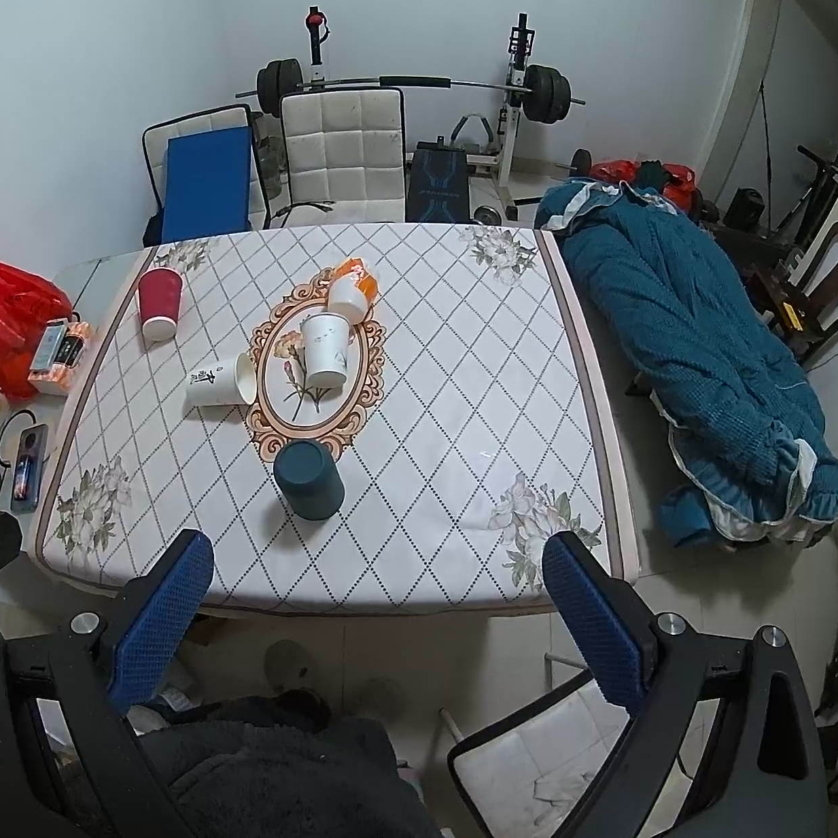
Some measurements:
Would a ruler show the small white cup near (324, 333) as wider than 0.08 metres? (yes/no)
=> No
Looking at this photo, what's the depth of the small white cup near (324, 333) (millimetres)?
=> 559 millimetres or so.
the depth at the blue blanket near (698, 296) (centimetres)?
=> The camera is 112.4 centimetres from the blue blanket near (698, 296).
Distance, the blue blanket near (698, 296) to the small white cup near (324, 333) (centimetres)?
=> That's roughly 138.1 centimetres.
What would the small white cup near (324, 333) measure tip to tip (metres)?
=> It comes to about 0.106 metres.
